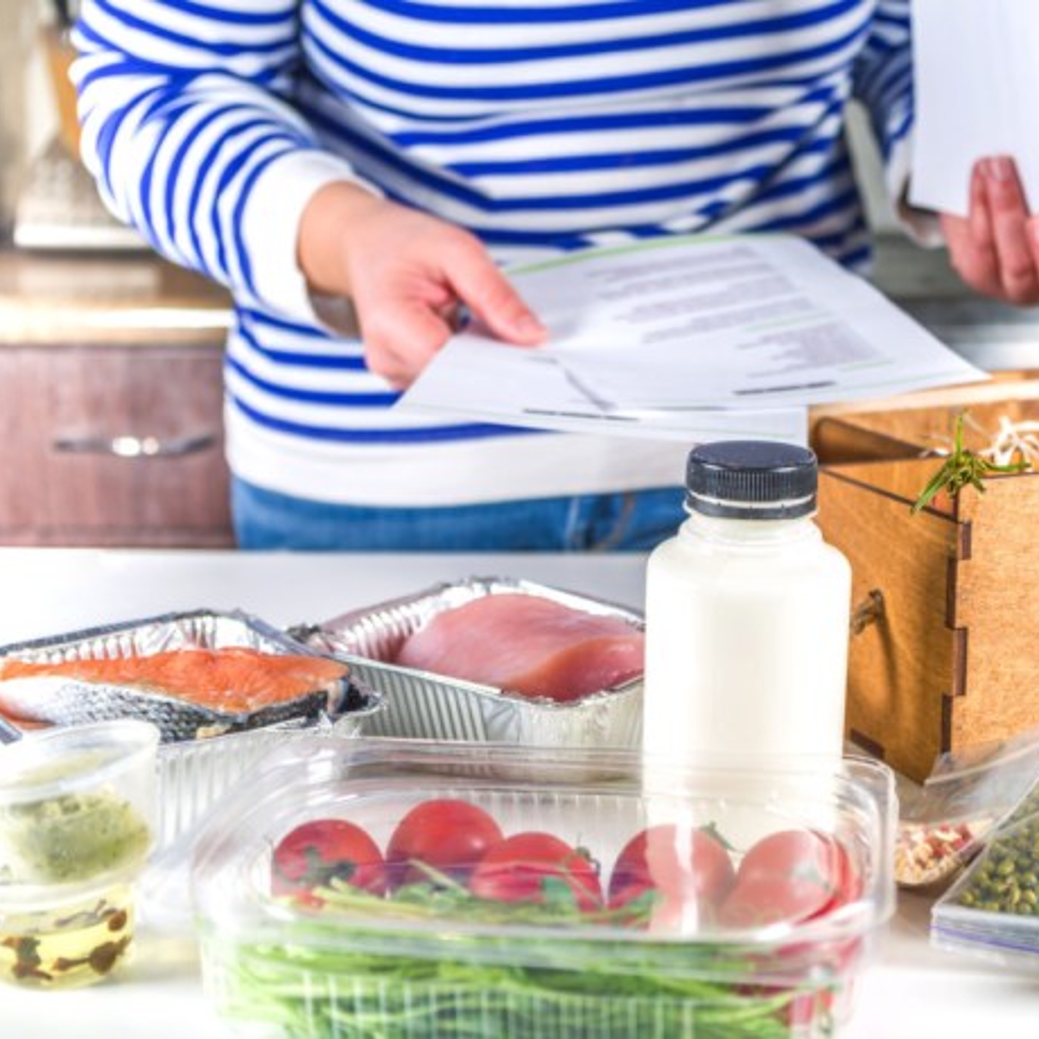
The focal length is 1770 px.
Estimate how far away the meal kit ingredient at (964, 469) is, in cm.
82.1
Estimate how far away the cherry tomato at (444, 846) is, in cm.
66.8
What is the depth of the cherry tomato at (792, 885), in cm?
63.4
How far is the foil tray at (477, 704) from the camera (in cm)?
84.4
